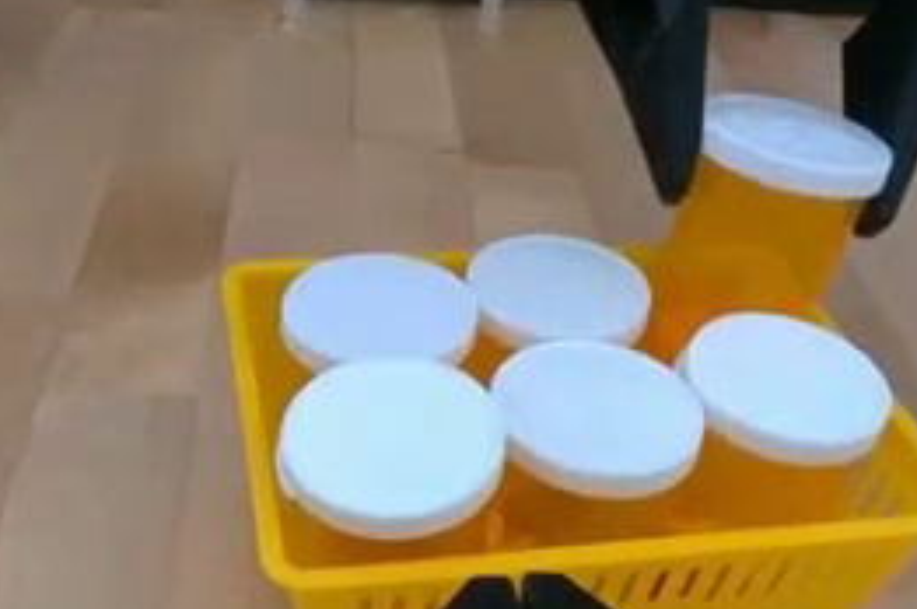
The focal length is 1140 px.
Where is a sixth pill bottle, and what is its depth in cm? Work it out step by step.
Position in the image: (785, 225)
Endpoints: (675, 206), (838, 270)
Size in pixels = √((838 − 675)² + (270 − 206)²) = 175 px
True size ≈ 4.2 cm
Depth = focal length × true size ÷ size in pixels = 1140 × 4.2 ÷ 175 = 27.4 cm
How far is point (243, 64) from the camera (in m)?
0.530
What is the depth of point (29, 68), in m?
0.514
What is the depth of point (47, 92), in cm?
49.6
